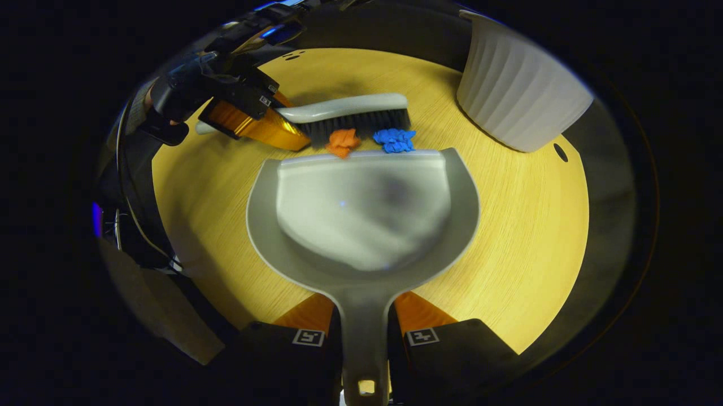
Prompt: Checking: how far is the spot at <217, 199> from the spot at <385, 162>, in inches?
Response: approx. 10.0 inches

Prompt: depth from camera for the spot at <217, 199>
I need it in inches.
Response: approx. 8.4 inches

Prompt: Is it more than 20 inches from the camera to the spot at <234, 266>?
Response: no

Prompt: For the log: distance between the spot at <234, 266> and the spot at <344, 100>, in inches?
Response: approx. 10.5 inches

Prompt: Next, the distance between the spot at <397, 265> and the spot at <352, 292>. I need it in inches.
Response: approx. 2.3 inches

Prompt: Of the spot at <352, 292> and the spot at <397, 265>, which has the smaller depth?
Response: the spot at <352, 292>

